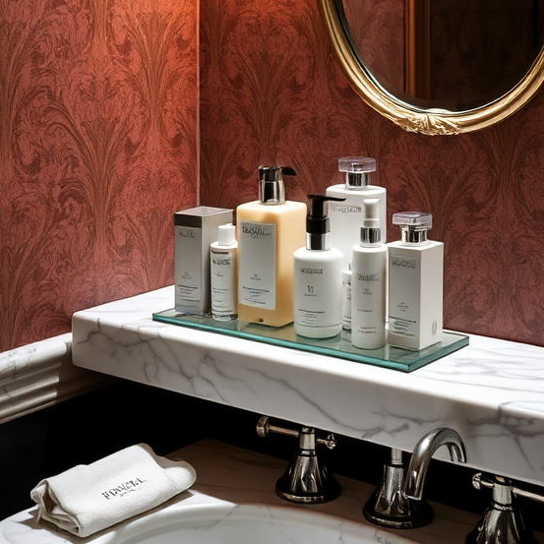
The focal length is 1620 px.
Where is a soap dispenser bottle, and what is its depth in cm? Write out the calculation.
Pixel: (269, 250)
Opposite edges: (263, 323), (274, 166)
Apparent size = sqrt((274 - 263)^2 + (323 - 166)^2) = 157 px
Real size ≈ 17.6 cm
Depth = focal length * real size / apparent size = 1620 * 17.6 / 157 = 181.6 cm
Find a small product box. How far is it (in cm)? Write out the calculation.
Pixel: (196, 254)
Opposite edges: (187, 311), (203, 206)
Apparent size = sqrt((203 - 187)^2 + (311 - 206)^2) = 106 px
Real size ≈ 12.4 cm
Depth = focal length * real size / apparent size = 1620 * 12.4 / 106 = 189.5 cm
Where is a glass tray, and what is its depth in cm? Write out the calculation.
Pixel: (320, 346)
Opposite edges: (152, 314), (463, 346)
Apparent size = sqrt((463 - 152)^2 + (346 - 314)^2) = 313 px
Real size ≈ 33.4 cm
Depth = focal length * real size / apparent size = 1620 * 33.4 / 313 = 172.9 cm
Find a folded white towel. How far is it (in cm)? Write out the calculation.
Pixel: (110, 490)
Opposite edges: (38, 511), (191, 468)
Apparent size = sqrt((191 - 38)^2 + (511 - 468)^2) = 159 px
Real size ≈ 16.8 cm
Depth = focal length * real size / apparent size = 1620 * 16.8 / 159 = 171.2 cm
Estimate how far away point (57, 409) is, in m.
1.90
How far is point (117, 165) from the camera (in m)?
1.99
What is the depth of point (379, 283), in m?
1.72
